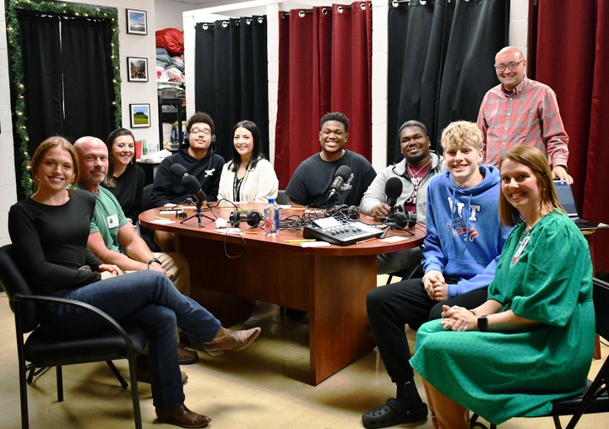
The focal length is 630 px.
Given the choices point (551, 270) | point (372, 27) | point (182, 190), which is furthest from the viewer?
point (372, 27)

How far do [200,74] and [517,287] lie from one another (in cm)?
473

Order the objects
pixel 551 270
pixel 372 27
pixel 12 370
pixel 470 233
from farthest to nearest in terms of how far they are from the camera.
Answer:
pixel 372 27, pixel 12 370, pixel 470 233, pixel 551 270

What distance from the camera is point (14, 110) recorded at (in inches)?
183

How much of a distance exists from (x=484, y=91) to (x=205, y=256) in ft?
7.21

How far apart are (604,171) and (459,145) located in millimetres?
1868

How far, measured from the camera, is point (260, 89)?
5.70m

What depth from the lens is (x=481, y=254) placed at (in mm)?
2541

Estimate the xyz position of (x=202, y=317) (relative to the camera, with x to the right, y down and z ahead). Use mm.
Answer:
(-414, 416, 2541)

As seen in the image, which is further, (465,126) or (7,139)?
(7,139)

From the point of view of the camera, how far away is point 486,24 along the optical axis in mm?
4121

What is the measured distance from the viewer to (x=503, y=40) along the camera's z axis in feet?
13.6

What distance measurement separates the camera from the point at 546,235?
6.07 feet

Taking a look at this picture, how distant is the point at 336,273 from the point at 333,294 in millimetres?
99

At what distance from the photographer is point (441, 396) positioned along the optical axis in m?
1.98

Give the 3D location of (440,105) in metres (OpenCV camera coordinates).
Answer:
(0.96, -0.76, 4.41)

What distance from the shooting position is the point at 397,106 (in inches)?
189

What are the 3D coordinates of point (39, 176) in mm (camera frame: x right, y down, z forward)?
(-1001, -145, 2365)

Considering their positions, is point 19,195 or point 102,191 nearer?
point 102,191

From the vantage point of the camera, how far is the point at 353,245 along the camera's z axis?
8.57ft

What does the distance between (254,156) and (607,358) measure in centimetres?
266

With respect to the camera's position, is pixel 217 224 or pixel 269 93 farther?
pixel 269 93

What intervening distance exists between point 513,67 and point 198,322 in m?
2.32
